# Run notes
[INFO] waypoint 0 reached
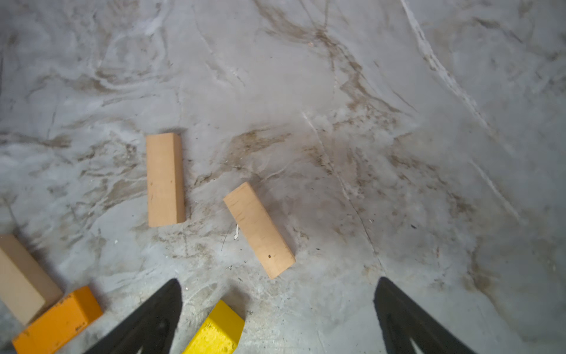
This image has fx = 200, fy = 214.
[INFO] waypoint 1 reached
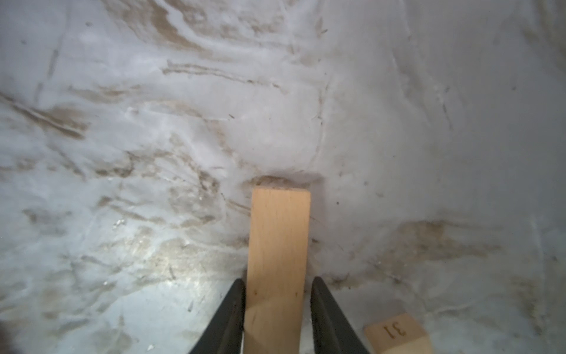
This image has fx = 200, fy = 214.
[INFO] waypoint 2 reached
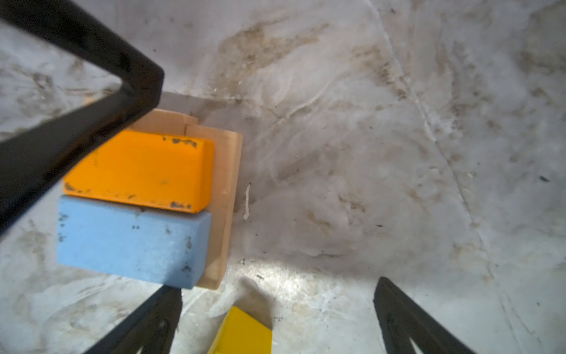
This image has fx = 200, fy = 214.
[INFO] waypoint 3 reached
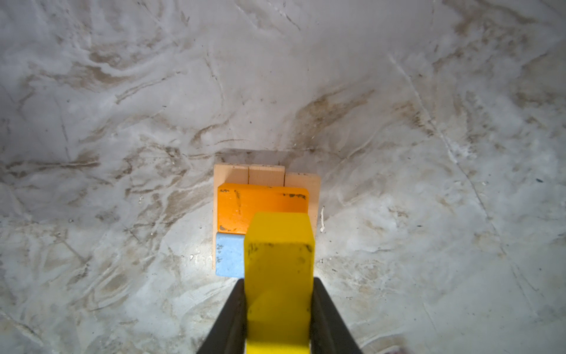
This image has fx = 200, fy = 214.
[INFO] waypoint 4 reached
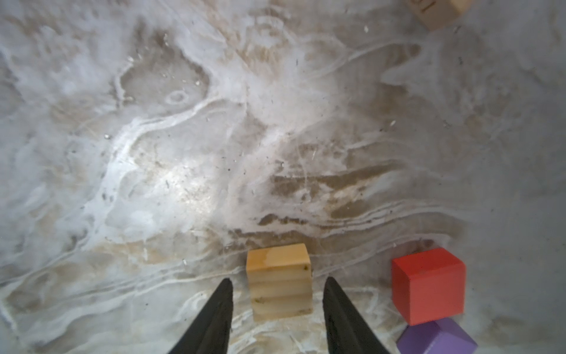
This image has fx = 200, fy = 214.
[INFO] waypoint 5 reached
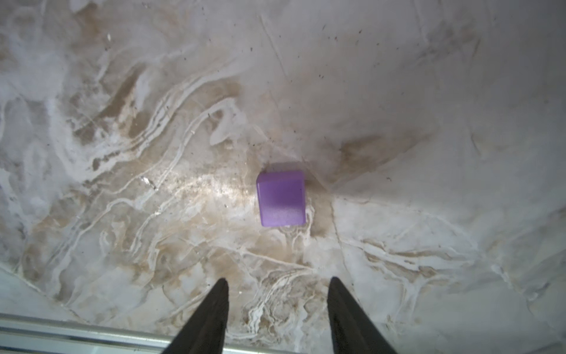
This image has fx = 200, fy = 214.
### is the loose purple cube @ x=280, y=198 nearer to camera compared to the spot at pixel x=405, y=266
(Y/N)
Y

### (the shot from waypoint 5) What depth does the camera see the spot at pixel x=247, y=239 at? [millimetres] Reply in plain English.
Its depth is about 153 millimetres.

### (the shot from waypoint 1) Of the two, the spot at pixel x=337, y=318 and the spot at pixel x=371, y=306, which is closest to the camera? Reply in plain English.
Going with the spot at pixel x=337, y=318.

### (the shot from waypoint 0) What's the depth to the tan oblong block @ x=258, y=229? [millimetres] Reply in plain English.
Looks like 166 millimetres.

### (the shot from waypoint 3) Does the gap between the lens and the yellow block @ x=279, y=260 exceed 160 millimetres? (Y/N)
N

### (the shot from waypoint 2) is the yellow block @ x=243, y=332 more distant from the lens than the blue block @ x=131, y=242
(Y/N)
Y

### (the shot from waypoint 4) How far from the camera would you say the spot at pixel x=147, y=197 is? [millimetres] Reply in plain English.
It's about 94 millimetres away.

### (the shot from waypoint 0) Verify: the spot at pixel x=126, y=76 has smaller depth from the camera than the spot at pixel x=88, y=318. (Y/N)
N

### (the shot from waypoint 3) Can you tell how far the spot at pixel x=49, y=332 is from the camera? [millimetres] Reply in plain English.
Approximately 183 millimetres.

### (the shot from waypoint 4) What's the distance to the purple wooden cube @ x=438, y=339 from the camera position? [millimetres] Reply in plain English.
110 millimetres or so.

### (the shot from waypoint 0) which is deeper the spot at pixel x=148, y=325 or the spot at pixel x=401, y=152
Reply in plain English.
The spot at pixel x=401, y=152 sits farther back.

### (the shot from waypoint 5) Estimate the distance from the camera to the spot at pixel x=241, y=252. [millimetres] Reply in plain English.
157 millimetres.

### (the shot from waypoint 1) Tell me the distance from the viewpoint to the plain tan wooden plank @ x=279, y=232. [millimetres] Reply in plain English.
83 millimetres.

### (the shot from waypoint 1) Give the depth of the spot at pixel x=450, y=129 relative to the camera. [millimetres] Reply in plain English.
It's 100 millimetres away.

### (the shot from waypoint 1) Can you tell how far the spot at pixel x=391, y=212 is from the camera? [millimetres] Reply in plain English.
The depth is 100 millimetres.

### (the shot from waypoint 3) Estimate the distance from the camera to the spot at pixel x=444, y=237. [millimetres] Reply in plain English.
Depth: 153 millimetres.

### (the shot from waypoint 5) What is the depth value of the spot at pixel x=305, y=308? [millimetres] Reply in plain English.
Maybe 176 millimetres.

